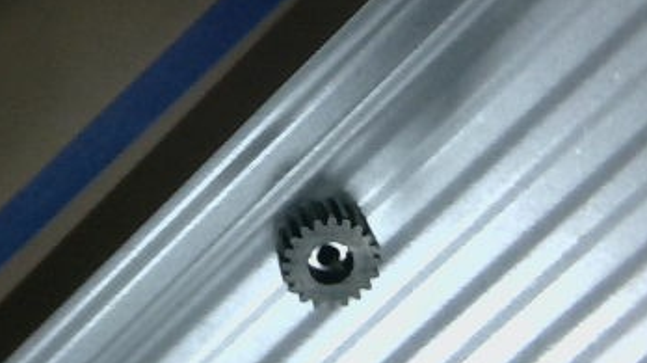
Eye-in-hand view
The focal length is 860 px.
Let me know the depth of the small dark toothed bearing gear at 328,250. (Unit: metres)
0.191 m.
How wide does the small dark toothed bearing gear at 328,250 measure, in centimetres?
2.1 cm.
